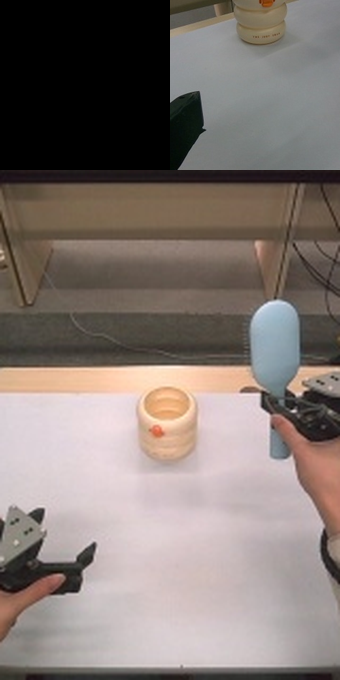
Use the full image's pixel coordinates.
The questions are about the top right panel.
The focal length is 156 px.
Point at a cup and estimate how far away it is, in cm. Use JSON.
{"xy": [260, 21], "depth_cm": 27.2}
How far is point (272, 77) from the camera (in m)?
0.242
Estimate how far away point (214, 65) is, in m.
0.270
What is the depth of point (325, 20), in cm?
38.0
